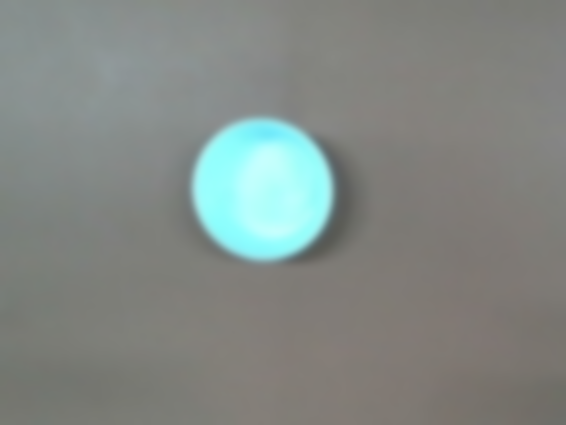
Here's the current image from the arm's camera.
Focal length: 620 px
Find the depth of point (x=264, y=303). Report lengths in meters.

0.588 meters

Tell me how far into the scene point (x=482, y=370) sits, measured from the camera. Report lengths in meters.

0.556 meters

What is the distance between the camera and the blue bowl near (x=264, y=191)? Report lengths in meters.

0.576 meters

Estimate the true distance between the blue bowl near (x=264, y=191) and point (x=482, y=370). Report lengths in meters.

0.265 meters

